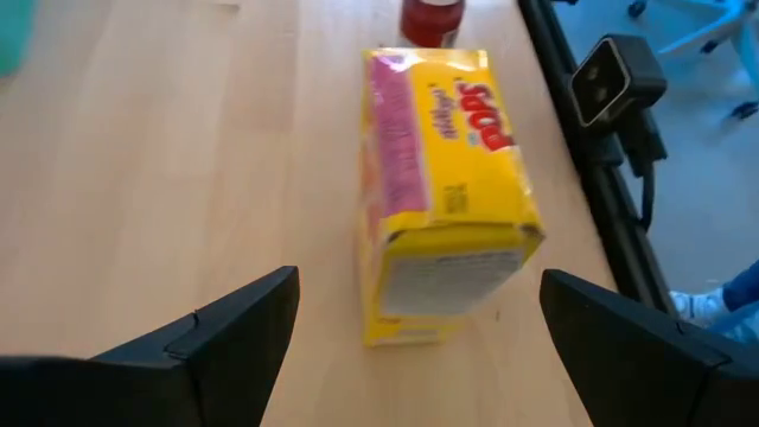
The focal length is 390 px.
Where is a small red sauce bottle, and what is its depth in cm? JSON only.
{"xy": [435, 24], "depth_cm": 20.2}
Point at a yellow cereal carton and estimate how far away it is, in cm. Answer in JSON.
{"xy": [452, 230], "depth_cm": 9.0}
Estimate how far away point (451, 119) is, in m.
0.102
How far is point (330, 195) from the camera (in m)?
0.234
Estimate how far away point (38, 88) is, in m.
0.253
